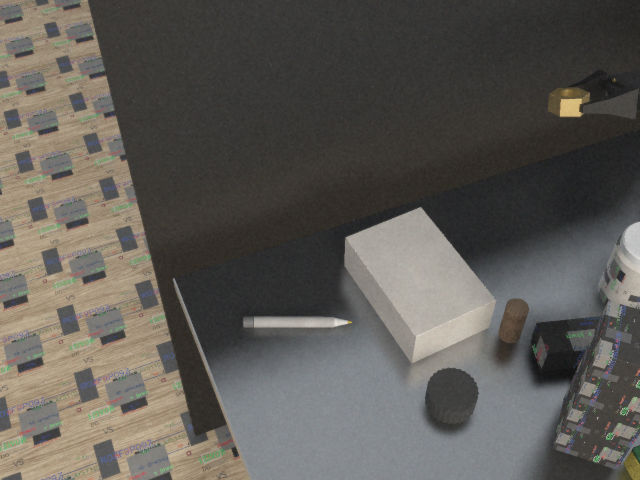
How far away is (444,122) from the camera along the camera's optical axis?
1282mm

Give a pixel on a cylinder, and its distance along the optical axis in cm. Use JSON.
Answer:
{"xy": [513, 320], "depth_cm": 101.4}

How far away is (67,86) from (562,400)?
181.4cm

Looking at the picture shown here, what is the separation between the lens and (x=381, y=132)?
1.241 metres

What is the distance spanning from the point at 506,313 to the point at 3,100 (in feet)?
5.865

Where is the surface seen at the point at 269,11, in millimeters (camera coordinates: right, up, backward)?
(-61, 274, -1003)

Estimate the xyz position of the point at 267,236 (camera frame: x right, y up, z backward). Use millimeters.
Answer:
(-82, 5, -1312)

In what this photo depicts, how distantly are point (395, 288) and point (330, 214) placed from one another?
329mm

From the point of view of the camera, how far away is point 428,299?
1.020 metres

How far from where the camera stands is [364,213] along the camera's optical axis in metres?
1.368

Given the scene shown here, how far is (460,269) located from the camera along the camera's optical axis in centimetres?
105.0

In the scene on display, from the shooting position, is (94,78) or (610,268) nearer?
(610,268)

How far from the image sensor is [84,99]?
233.7 cm

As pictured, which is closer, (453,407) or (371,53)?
(453,407)

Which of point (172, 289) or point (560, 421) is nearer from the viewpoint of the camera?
point (560, 421)

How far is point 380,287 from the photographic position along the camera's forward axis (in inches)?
40.69

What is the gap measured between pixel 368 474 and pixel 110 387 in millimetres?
952

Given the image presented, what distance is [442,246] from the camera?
1.074 m
